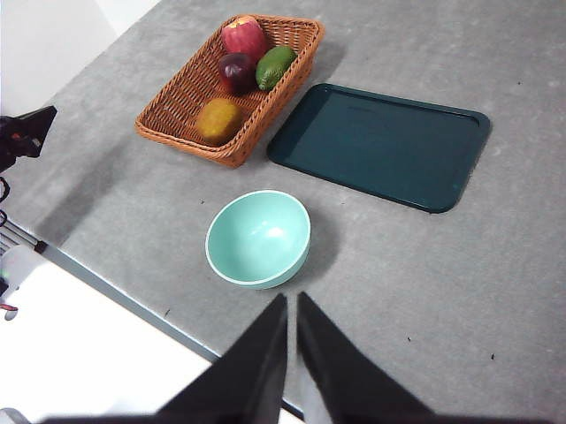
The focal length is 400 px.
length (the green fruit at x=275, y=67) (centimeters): 7
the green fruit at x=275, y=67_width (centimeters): 4
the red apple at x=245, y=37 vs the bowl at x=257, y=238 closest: bowl
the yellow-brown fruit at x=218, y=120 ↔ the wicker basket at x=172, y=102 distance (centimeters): 11
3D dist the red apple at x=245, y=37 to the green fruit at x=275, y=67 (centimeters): 9
